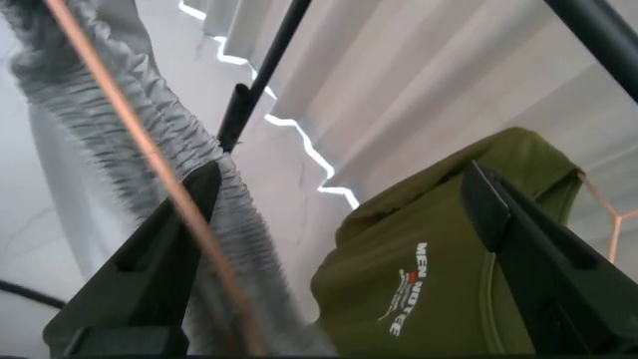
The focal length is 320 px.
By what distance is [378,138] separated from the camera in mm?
1253

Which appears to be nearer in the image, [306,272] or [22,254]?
[22,254]

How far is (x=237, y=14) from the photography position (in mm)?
1434

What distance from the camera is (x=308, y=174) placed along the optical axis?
1.501 metres

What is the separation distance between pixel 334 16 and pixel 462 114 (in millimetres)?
568

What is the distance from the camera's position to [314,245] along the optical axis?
1.334 metres

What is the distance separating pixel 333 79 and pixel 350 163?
36.0 cm

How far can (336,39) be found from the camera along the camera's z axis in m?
1.222

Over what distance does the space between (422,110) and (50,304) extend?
49.99 inches

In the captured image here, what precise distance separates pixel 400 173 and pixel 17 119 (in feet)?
4.497

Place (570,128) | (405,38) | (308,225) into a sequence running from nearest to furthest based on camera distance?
(570,128) < (405,38) < (308,225)

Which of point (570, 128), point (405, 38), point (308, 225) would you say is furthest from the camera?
point (308, 225)

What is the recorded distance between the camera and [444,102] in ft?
3.419

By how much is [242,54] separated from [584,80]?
138.5 centimetres

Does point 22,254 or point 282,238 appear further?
point 282,238

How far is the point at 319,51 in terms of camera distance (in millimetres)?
1267

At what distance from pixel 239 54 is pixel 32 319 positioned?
1.319 meters

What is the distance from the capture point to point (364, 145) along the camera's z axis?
131.6 cm

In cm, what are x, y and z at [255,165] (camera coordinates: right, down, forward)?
(-26.6, -6.1, 139.8)

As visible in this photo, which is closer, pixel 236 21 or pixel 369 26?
pixel 369 26

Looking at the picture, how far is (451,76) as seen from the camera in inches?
39.02

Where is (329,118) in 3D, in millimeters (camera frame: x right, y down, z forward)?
(55, -272, 1445)

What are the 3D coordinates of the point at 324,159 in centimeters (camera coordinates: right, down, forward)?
(3.6, -9.7, 156.0)
